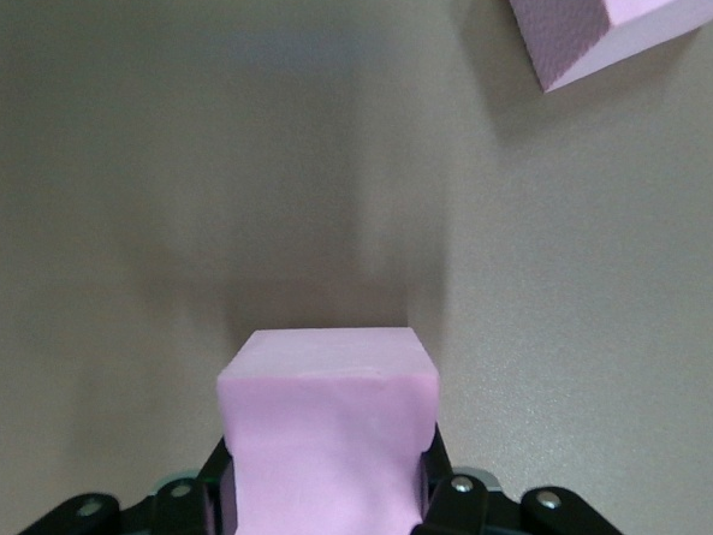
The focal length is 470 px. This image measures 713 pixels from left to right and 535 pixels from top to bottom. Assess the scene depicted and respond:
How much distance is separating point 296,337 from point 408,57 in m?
0.118

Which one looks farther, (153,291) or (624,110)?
(153,291)

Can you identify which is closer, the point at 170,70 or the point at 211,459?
the point at 211,459

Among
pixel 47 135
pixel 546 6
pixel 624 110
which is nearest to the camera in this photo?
pixel 546 6

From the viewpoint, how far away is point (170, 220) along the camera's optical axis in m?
0.196

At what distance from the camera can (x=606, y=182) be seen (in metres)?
0.180

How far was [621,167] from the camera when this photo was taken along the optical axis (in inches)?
7.07

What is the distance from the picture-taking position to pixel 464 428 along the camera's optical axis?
0.191 meters

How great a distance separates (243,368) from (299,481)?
35 millimetres

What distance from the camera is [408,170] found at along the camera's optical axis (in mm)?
186

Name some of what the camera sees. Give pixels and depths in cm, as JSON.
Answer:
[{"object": "loose pink cube", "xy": [608, 25], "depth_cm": 12.2}]

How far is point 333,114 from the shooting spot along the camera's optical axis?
188 mm

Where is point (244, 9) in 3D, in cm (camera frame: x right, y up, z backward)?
(-4.5, 10.4, -18.8)

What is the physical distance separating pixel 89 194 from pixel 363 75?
12.5 centimetres

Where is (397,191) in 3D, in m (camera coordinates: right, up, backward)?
(0.016, 0.030, -0.187)

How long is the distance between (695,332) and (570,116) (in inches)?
3.91

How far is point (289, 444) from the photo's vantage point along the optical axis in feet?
0.411

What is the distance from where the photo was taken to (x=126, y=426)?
20.4 cm
